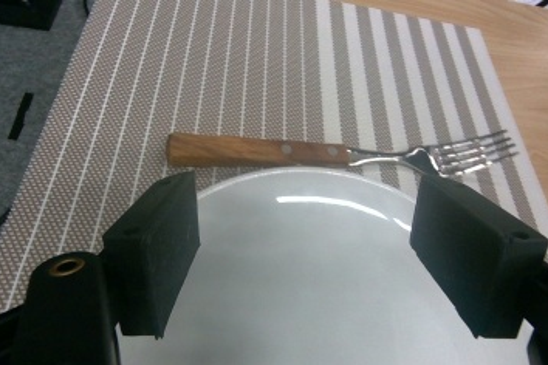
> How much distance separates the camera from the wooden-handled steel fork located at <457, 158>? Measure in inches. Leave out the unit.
8.6
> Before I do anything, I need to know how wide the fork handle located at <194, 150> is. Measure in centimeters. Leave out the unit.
1.3
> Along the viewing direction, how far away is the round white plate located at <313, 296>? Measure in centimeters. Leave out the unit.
15.8
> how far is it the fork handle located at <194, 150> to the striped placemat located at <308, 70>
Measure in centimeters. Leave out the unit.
10.8
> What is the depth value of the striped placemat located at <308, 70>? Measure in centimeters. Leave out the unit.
23.0
